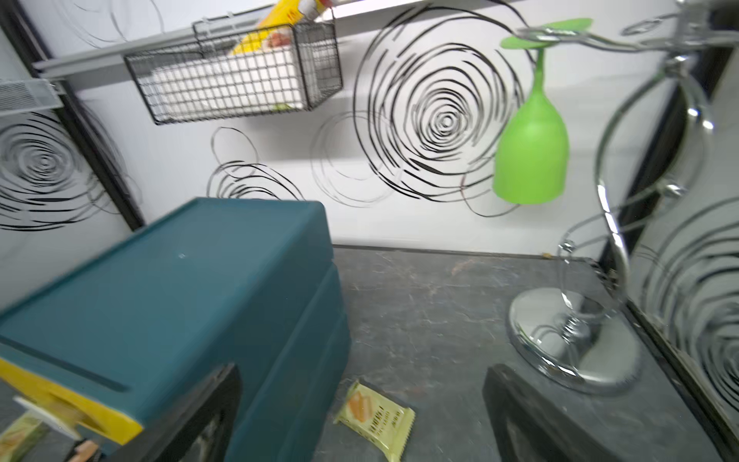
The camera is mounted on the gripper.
Operator: Work out how far the chrome stand at (575, 340) is from the camera's viewpoint.
Robot: 34 cm
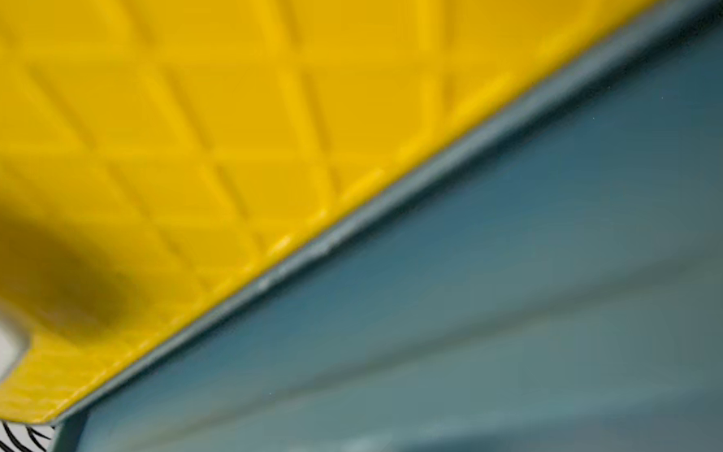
Operator: Work out how far the surface at (118, 368) is from the camera's viewpoint.
Robot: 10 cm
